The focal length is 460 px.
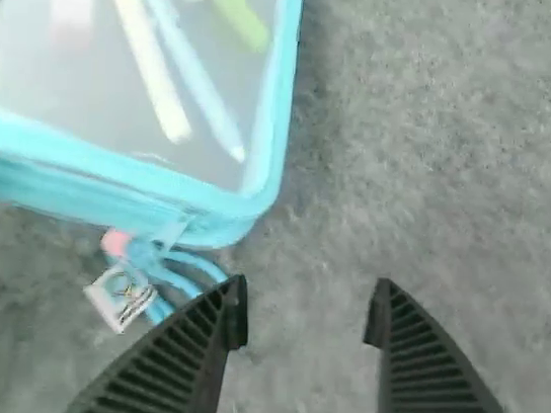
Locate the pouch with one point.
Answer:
(125, 99)

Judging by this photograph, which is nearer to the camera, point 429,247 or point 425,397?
point 425,397

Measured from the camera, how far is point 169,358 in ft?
0.32

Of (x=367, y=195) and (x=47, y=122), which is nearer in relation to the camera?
(x=47, y=122)

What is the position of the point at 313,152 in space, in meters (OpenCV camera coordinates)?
(0.022, -0.032, 0.268)

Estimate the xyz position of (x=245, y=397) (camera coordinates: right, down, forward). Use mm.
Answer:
(-16, 105, 250)

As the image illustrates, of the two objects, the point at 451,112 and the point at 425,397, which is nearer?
the point at 425,397

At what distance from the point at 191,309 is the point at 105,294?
0.15 m

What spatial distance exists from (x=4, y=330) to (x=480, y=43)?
320 millimetres

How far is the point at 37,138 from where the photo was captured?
6.28 inches

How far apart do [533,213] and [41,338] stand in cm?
29.0

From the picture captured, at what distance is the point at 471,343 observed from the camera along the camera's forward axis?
0.26m

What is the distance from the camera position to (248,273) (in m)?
0.26

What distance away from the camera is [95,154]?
0.534ft

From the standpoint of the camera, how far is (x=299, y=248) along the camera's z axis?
0.26 meters

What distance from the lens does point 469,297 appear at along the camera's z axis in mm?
265

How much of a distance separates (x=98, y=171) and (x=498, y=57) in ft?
0.81

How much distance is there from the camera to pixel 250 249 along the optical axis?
0.851ft
